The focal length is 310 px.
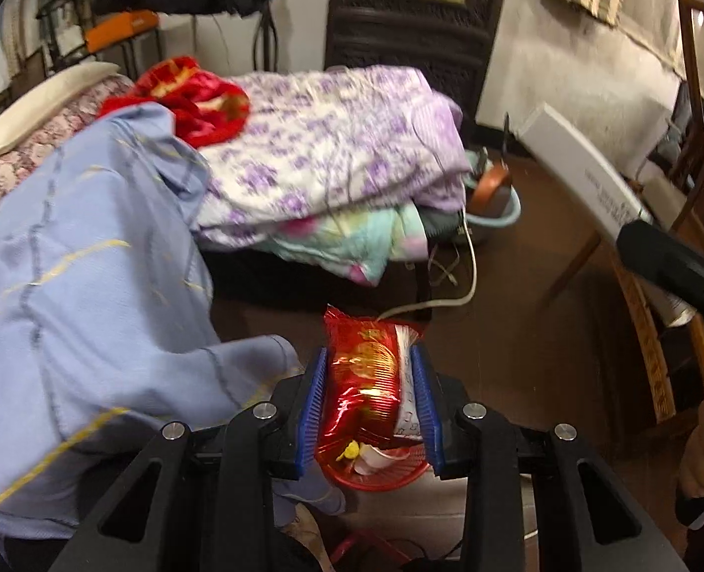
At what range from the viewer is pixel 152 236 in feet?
0.921

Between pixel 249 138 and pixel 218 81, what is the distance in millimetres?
305

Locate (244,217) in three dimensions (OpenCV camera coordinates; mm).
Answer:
(-175, -110, 467)

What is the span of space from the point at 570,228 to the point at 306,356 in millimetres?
1107

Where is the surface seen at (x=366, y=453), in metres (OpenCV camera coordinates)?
(0.021, 0.283, 0.463)

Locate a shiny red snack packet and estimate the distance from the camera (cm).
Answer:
(367, 385), 9.8 cm

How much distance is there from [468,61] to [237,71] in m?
1.000

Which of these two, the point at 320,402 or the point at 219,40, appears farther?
the point at 219,40

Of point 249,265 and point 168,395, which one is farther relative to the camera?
point 249,265

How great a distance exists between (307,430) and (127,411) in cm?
12.0

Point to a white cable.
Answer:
(474, 270)

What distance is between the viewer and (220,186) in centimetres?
46.7

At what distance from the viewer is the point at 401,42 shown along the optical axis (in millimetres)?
804

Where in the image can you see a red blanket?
[196, 102]

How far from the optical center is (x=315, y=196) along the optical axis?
0.438 m

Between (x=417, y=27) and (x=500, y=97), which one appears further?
(x=500, y=97)

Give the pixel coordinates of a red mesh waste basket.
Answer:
(380, 480)

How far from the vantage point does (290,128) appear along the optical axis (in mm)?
633

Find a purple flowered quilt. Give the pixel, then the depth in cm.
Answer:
[330, 146], 47.3 cm

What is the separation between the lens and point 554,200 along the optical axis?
1.103 meters

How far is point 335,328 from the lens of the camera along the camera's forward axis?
0.121 meters

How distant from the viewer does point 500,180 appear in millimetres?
733
